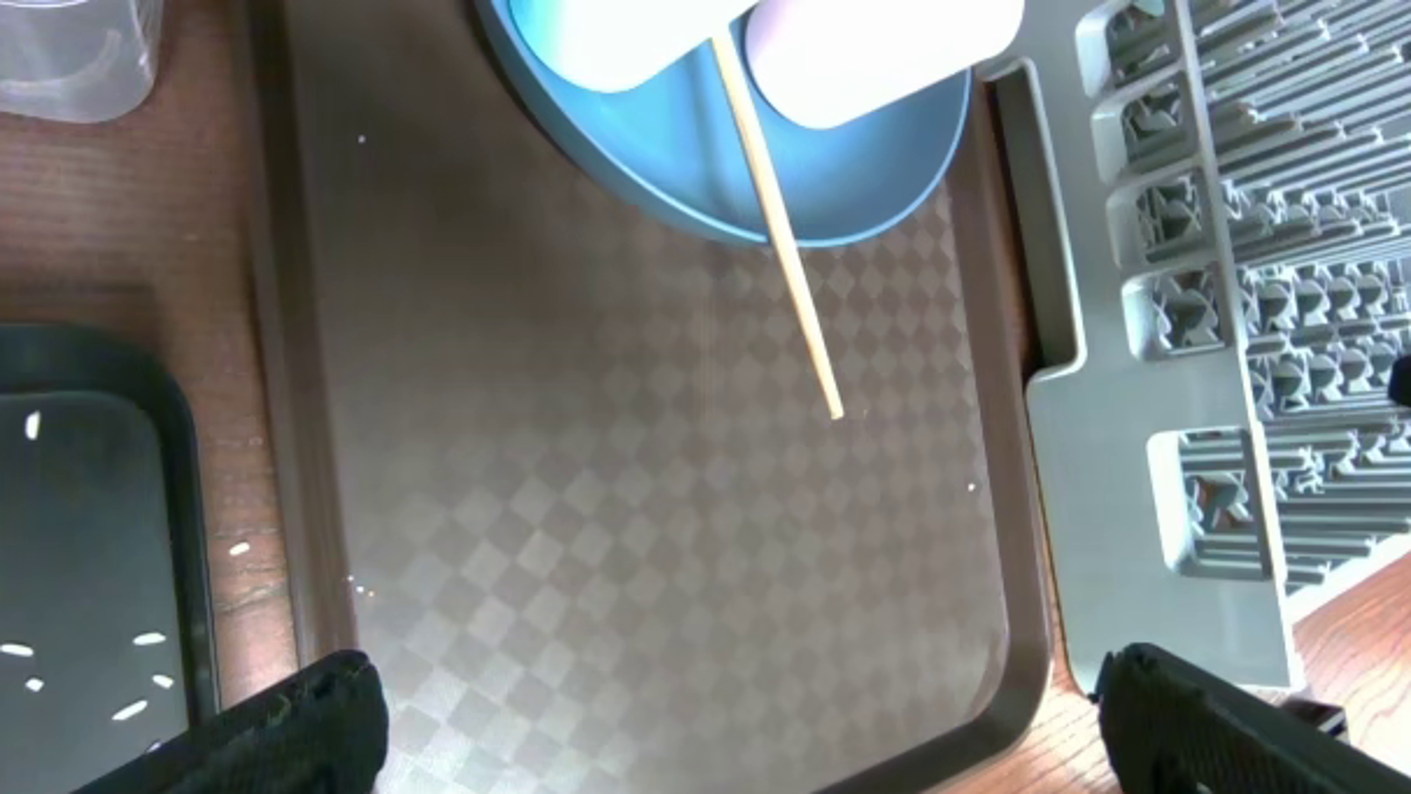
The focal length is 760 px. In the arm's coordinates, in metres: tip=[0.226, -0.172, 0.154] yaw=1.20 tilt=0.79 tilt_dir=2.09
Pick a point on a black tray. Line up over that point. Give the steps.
Black tray: pixel (96, 569)
Spot straight below the gripper: (448, 587)
Offset right in the picture ≈ -0.084 m
Offset up in the picture ≈ 0.007 m
Picture right, in the arm's axes = (cos(yaw), sin(yaw)) = (cos(1.20), sin(1.20)) = (0.362, 0.932)
Picture up, in the arm's axes = (-sin(yaw), cos(yaw)) = (-0.932, 0.362)
Move = offset right · picture right + offset up · picture up = -0.084 · (0.362, 0.932) + 0.007 · (-0.932, 0.362) = (-0.037, -0.076) m
Goal = tip + move = (0.226, -0.172) + (-0.037, -0.076) = (0.189, -0.248) m
Length of the move = √((-0.037)² + (-0.076)²) = 0.085 m
Lined up to begin with (within 0.02 m)? 0.085 ≥ 0.02, so no
